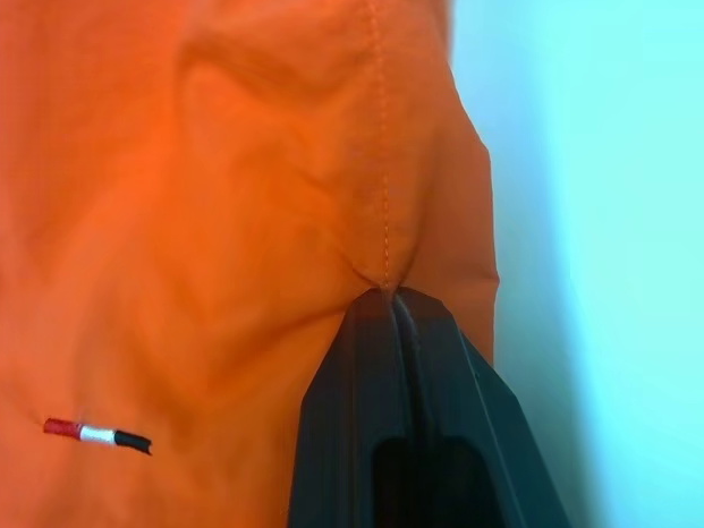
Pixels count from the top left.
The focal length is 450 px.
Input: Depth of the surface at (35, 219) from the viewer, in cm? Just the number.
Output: 12.8
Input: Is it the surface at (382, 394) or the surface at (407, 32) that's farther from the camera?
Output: surface at (407, 32)
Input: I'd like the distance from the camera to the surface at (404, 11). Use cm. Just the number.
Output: 8.8
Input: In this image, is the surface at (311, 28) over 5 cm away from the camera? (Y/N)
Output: Y
